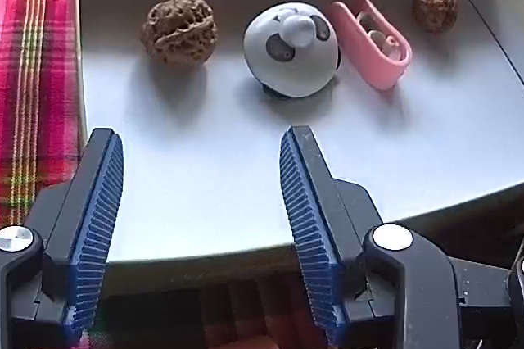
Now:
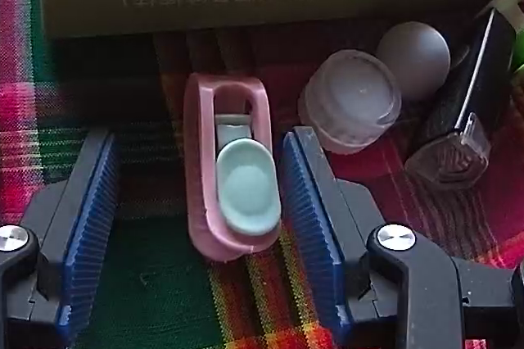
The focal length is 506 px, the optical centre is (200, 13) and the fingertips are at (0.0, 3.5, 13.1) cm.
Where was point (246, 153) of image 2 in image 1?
out of view
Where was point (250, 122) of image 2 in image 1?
out of view
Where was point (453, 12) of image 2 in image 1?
[487, 223]
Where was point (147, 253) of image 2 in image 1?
out of view
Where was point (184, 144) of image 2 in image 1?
out of view
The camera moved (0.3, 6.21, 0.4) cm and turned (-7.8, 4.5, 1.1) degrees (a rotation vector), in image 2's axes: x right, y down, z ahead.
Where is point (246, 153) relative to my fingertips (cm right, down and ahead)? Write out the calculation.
Match in image 1: out of view, so can't triangulate
Estimated depth ≈ 11.4 cm
Right of the camera ≈ 1.1 cm
Down from the camera ≈ 3.3 cm
Offset = (right, down, depth) - fingertips = (1.1, 3.3, 11.4) - (0.0, 3.5, 13.1) = (1.1, -0.2, -1.7) cm
If I closed now, would that point be between the fingertips? yes
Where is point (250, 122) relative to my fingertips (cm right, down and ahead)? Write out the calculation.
Match in image 1: out of view, so can't triangulate
Estimated depth ≈ 12.5 cm
Right of the camera = (x - centre x) × depth / focal length = (250 - 200) × 12.5 / 506 = 1.2 cm
Down from the camera = (y - centre y) × depth / focal length = (122 - 13) × 12.5 / 506 = 2.7 cm
Offset = (right, down, depth) - fingertips = (1.2, 2.7, 12.5) - (0.0, 3.5, 13.1) = (1.2, -0.8, -0.6) cm
If I closed now, would that point be between the fingertips? yes
